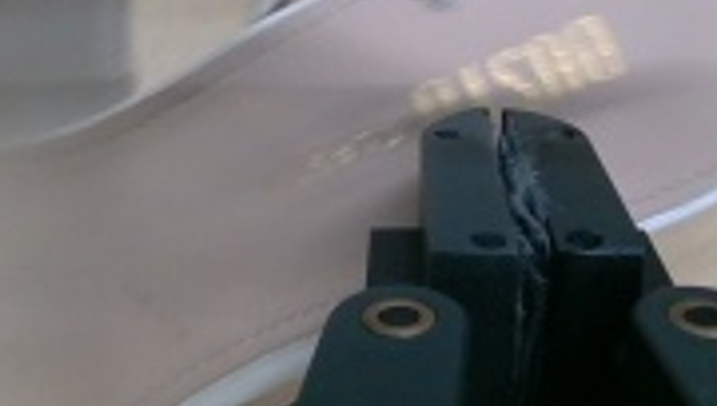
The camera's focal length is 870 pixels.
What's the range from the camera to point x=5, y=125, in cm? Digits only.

16.9

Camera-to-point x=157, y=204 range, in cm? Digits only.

16.6

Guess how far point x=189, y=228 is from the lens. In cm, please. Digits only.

16.5

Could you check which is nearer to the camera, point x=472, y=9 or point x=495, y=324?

point x=495, y=324

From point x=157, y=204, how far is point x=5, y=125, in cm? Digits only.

3.3

